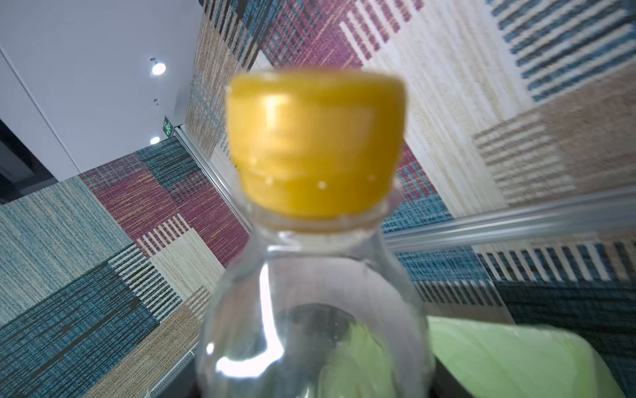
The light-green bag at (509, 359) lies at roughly 28 centimeters from the camera.
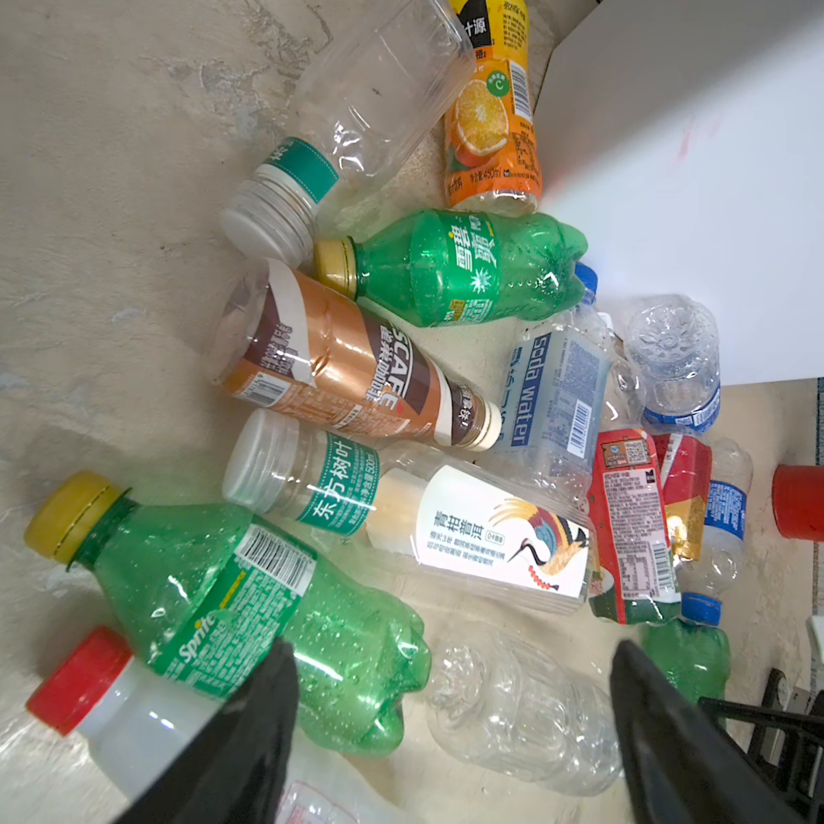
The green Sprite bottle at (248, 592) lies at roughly 17 centimeters from the camera.
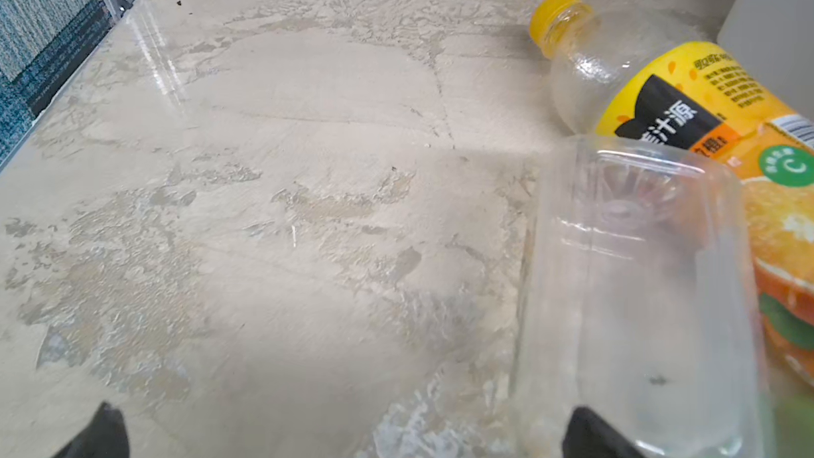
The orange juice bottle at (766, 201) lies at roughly 15 centimeters from the camera.
